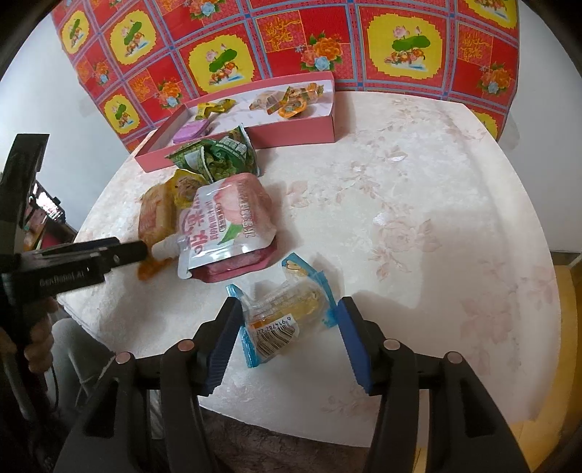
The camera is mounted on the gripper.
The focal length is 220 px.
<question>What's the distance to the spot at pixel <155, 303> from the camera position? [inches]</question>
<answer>The range from the camera to the spot at pixel <155, 303> is 6.1 in.</answer>
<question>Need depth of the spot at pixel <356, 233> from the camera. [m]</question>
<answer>The distance between the lens and the spot at pixel <356, 233> is 0.152 m.</answer>
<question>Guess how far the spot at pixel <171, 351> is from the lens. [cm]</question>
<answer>Along the camera's viewing axis, the spot at pixel <171, 351> is 6.7 cm out.</answer>
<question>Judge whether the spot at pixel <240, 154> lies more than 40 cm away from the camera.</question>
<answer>no</answer>
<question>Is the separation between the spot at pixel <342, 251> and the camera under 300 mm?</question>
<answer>yes</answer>
